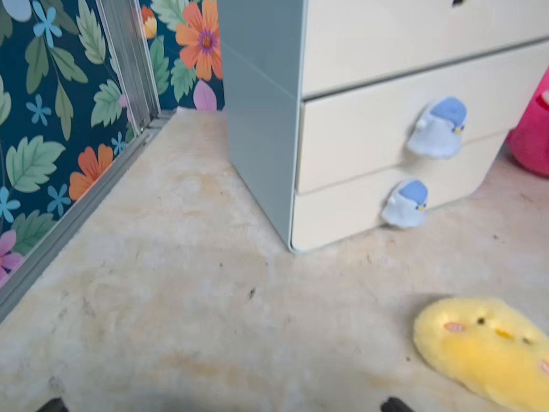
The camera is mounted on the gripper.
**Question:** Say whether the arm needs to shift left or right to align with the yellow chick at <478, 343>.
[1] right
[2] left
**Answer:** 1

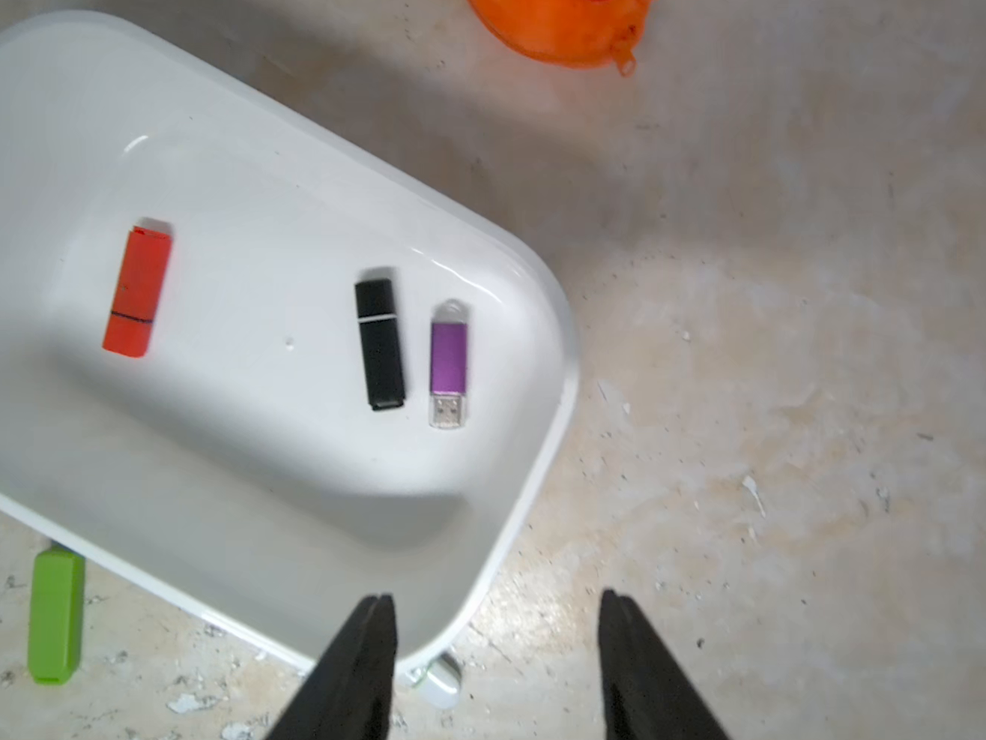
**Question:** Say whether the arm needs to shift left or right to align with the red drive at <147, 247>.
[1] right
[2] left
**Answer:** 2

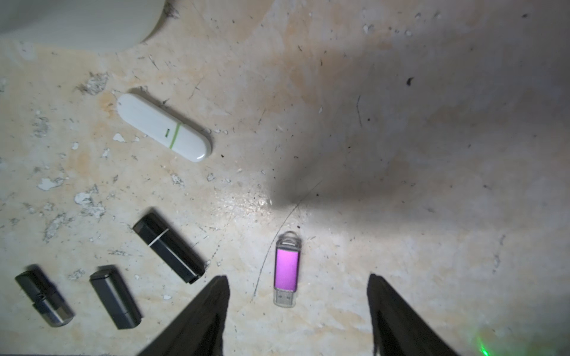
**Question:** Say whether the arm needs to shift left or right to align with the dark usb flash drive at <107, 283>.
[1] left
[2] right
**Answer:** 1

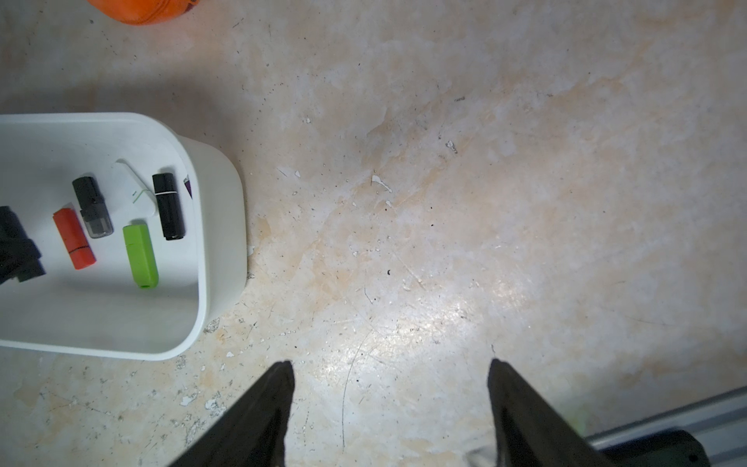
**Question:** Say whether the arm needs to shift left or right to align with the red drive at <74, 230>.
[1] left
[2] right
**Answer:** 1

